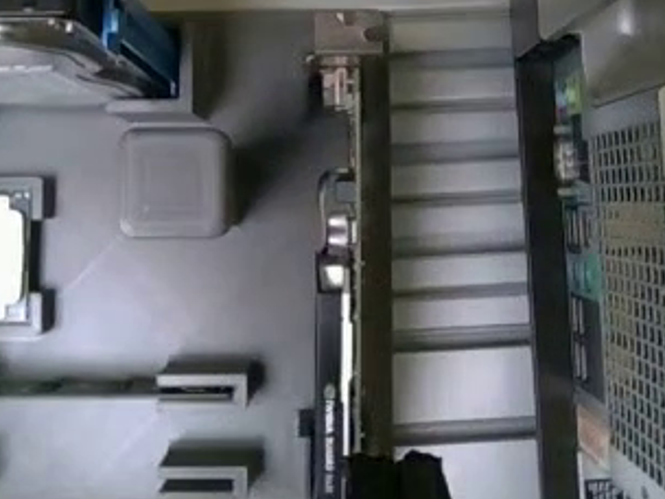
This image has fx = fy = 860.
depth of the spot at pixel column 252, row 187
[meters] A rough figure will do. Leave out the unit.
0.36
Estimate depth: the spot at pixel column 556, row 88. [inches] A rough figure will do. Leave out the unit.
14
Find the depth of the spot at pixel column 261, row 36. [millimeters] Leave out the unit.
360
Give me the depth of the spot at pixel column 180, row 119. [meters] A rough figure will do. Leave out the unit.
0.34
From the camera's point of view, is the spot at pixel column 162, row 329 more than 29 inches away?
No
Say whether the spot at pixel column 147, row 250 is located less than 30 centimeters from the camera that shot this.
No
